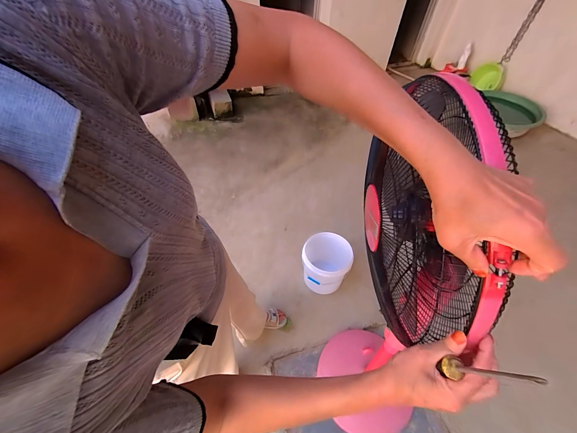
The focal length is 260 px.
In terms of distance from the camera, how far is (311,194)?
196.3cm

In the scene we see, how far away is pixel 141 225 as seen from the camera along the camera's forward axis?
217 millimetres

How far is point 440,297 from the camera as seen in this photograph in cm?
54.7

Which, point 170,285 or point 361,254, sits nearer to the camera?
point 170,285

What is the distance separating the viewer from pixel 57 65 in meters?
0.163

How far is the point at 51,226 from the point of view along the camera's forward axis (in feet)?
0.516

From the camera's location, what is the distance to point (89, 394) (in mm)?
181

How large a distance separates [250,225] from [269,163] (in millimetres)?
768

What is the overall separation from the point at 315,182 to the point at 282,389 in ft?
5.997

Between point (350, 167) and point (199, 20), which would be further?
point (350, 167)

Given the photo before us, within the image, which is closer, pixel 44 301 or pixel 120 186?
pixel 44 301

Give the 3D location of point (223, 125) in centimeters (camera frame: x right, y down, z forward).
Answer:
(-66.8, -93.1, 264.7)

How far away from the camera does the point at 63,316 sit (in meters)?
0.168

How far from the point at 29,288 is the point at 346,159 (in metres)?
2.249

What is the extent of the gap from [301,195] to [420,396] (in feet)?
5.614

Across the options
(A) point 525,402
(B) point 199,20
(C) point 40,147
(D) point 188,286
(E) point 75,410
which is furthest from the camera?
(A) point 525,402

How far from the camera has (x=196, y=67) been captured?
23.2cm

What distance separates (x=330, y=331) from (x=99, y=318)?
1313 millimetres

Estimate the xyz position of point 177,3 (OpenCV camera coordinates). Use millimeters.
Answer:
(-87, -165, 202)

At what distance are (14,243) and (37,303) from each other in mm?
39

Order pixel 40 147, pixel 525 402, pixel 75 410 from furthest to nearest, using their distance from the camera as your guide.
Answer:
pixel 525 402, pixel 75 410, pixel 40 147

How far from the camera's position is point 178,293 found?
270mm

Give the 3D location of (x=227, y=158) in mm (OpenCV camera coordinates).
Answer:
(-550, -528, 2356)
